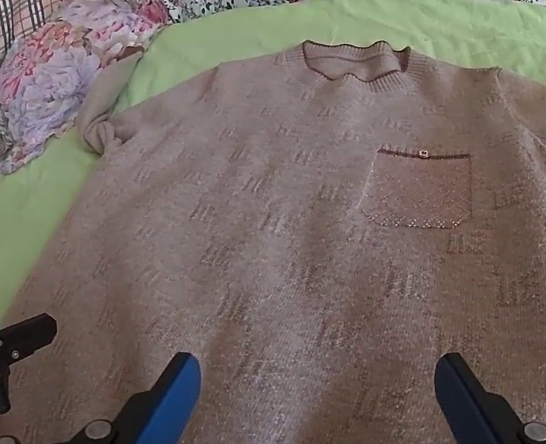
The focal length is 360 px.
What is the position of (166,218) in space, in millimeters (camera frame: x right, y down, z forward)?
(-86, -4, 286)

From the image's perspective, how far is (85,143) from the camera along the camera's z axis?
1.412 ft

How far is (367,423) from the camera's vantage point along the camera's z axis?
14.1 centimetres

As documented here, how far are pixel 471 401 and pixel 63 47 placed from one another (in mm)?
771

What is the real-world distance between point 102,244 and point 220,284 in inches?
5.10

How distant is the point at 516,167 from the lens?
0.211m

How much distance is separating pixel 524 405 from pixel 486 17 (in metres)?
0.491

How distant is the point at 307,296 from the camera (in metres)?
0.210

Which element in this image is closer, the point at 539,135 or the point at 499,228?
the point at 499,228

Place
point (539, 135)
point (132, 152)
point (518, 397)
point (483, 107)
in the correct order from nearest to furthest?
point (518, 397) < point (539, 135) < point (483, 107) < point (132, 152)

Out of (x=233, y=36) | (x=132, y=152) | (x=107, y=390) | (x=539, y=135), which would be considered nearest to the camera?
(x=107, y=390)

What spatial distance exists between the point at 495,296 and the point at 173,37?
66.2 centimetres

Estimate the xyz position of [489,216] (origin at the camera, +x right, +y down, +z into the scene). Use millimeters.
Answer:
(136, -7, 202)

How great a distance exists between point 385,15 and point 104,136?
409 millimetres

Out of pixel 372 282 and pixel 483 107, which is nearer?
pixel 372 282

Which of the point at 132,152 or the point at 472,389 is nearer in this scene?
the point at 472,389

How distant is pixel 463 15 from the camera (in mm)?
398

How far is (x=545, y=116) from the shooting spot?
9.83 inches

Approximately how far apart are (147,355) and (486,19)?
0.544 m

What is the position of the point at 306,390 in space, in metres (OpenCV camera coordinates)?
(0.015, 0.082, 0.165)

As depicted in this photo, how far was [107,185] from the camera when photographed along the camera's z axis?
34.9 cm

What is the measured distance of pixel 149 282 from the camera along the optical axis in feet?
0.783

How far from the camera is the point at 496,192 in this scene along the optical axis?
0.211 m
